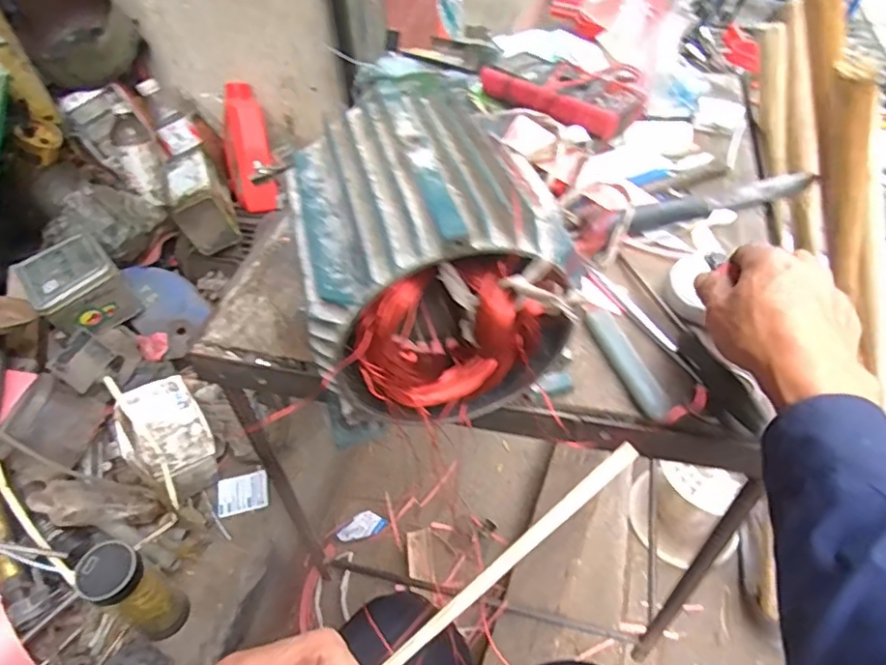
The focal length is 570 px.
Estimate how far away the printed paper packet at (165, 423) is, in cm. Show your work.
Edge pixels: (180, 376), (180, 482)
Actual span ≈ 15.5 cm
Span in pixels = 482 - 376 = 106 px
Distance from the camera = focal length * actual span / span in pixels = 570 * 15.5 / 106 = 83.3 cm
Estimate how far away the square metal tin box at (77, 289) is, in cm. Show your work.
Edge pixels: (55, 244), (101, 330)
Actual span ≈ 15.0 cm
Span in pixels = sqrt((101 - 55)^2 + (330 - 244)^2) = 98 px
Distance from the camera = focal length * actual span / span in pixels = 570 * 15.0 / 98 = 87.2 cm
